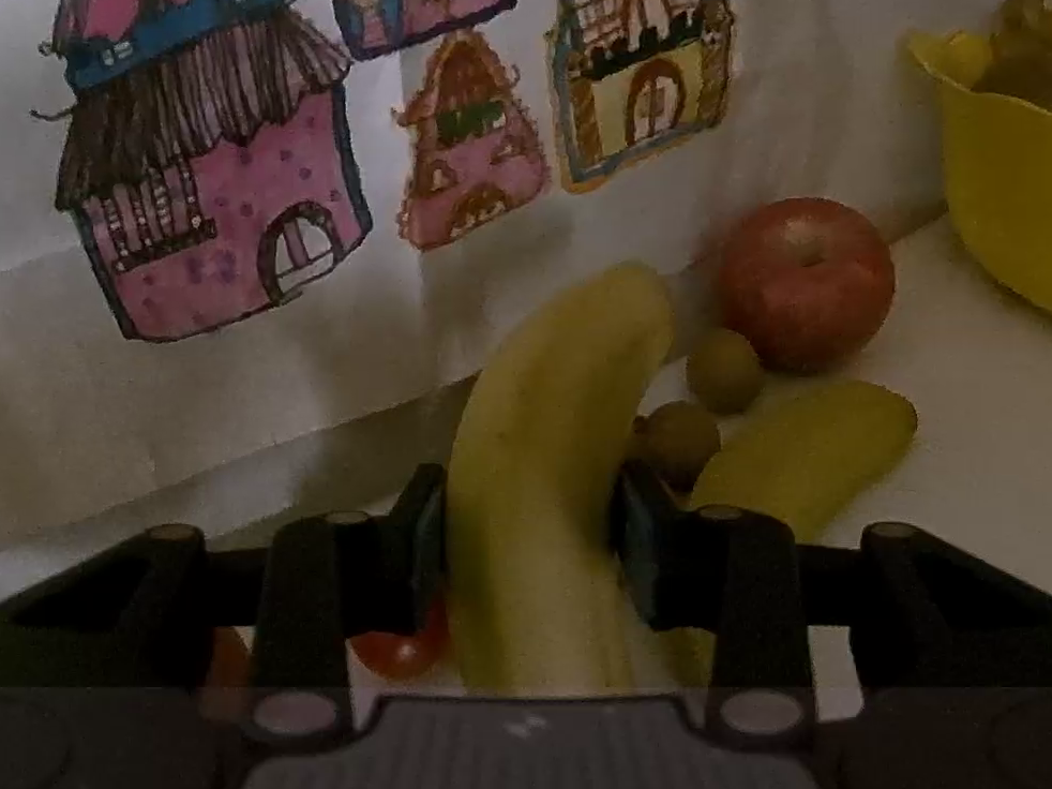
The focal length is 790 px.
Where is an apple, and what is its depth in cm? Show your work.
Position in the image: (803, 269)
Edges: (745, 218), (866, 343)
Span in the image = √((866 - 745)² + (343 - 218)²) = 174 px
True span ≈ 6.6 cm
Distance from the camera = focal length · true span / span in the image = 790 · 6.6 / 174 = 30.0 cm
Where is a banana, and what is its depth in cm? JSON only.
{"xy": [519, 496], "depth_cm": 12.3}
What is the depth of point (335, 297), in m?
0.219
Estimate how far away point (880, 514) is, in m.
0.230
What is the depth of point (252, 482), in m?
0.233
